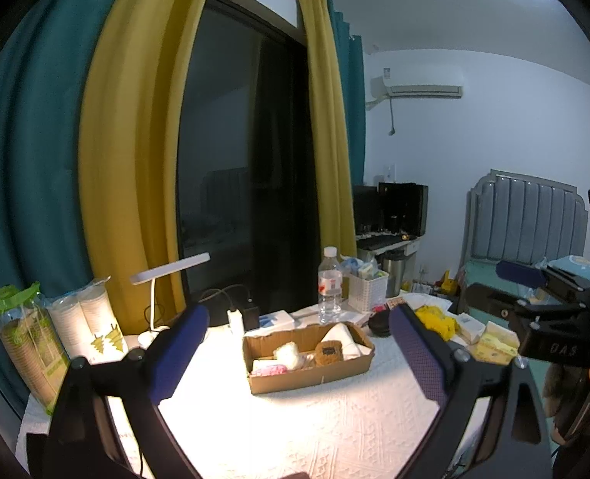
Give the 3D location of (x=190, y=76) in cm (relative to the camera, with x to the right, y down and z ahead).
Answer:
(-42.4, -66.1, 71.9)

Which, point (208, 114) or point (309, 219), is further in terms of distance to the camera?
point (309, 219)

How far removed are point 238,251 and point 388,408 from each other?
36.37 inches

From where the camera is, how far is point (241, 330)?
546 millimetres

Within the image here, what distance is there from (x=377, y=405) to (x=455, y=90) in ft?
8.297

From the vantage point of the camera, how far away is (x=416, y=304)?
0.633 metres

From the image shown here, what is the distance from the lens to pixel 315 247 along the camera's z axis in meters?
1.267

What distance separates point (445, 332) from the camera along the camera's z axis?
18.97 inches

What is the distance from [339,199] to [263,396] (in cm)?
105.0

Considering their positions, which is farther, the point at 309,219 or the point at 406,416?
the point at 309,219

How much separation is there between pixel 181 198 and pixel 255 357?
0.633 meters

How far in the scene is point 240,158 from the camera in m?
1.029

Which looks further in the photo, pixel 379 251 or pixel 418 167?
pixel 418 167

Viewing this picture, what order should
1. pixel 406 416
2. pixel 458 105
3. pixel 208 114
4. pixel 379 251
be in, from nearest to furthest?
pixel 406 416 → pixel 208 114 → pixel 379 251 → pixel 458 105

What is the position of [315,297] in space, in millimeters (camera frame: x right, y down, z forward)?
(123, 343, 1352)

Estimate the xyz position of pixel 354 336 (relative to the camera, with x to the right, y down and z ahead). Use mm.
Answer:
(142, 232, 522)

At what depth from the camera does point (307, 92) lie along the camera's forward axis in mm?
1195

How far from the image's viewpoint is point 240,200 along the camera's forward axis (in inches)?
41.90

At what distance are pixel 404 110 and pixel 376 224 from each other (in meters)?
1.255

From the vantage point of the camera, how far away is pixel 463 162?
5.673ft

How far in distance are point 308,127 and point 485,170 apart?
1750 mm

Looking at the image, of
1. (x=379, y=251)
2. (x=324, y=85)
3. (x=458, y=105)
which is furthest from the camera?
(x=458, y=105)

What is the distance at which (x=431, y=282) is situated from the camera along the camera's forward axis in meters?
2.108
